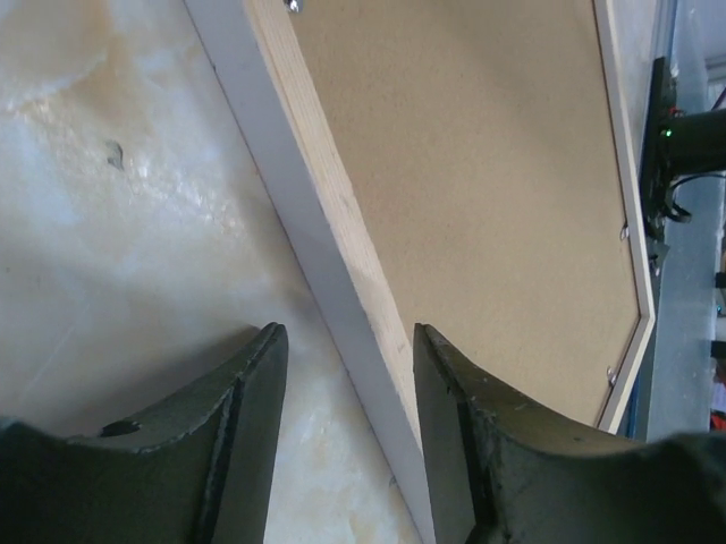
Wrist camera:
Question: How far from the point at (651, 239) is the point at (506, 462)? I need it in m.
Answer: 0.526

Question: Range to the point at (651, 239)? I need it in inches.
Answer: 19.9

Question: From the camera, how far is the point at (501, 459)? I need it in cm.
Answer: 6.3

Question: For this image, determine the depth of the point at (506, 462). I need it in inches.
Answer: 2.4

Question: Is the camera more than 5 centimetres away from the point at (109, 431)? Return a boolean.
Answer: True

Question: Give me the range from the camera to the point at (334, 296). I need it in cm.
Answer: 16.0

